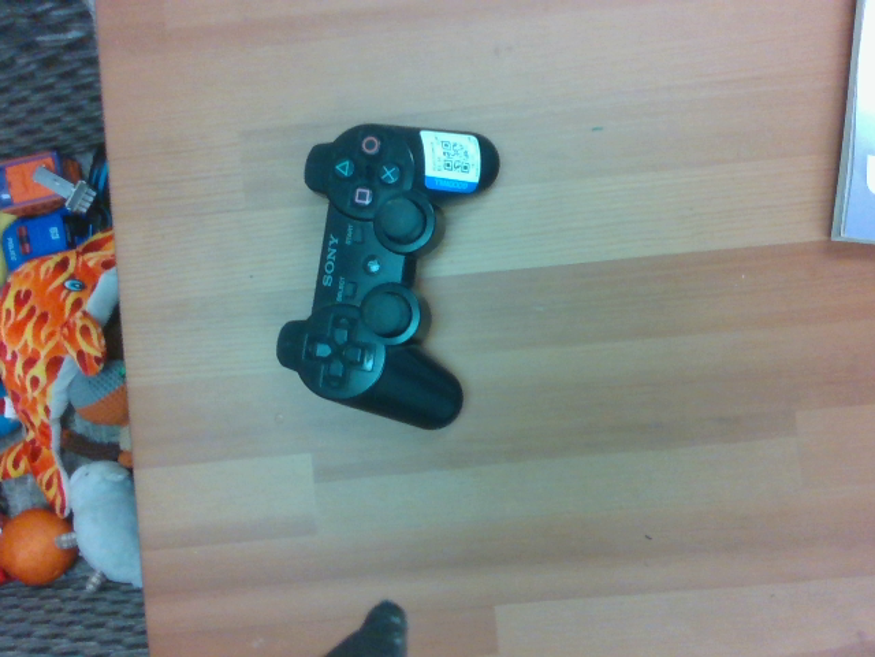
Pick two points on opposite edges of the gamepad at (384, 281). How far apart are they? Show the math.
Actual size ~ 13.9 cm
Edges: (364, 410), (408, 127)
Size in the image = sqrt((408 - 364)**2 + (410 - 127)**2) = 286 px
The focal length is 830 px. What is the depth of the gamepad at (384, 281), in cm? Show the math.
Distance from the camera = focal length * actual size / size in the image = 830 * 13.9 / 286 = 40.3 cm
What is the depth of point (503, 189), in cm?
43.8
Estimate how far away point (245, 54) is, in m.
0.44
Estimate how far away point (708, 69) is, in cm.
43.7
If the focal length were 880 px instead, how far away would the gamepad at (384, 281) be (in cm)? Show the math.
Distance from the camera = focal length * actual size / size in the image = 880 * 13.9 / 286 = 42.8 cm
